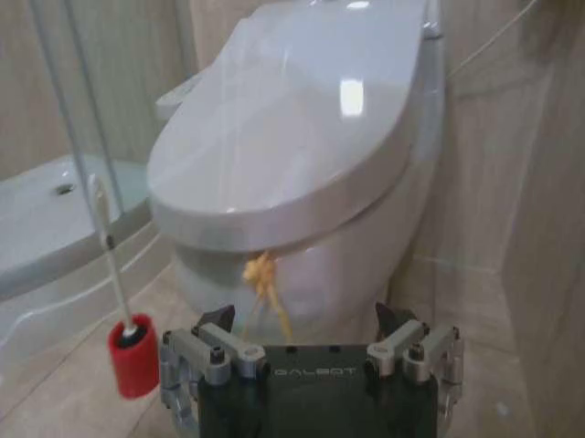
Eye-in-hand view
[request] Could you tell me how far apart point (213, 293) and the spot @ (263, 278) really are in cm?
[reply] 6.6 cm
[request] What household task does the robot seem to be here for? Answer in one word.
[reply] Cleaning
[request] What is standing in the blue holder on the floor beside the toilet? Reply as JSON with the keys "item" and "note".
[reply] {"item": "toilet brush", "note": "the holder is red, not blue"}
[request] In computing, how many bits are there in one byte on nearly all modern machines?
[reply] Eight bits
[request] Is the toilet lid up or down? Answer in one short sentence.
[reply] The toilet lid is down.
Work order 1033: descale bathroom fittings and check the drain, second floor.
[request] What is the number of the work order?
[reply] Work order 1033
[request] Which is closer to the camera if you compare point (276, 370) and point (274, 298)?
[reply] Point (276, 370)
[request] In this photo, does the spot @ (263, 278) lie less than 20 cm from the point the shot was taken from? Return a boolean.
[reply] False
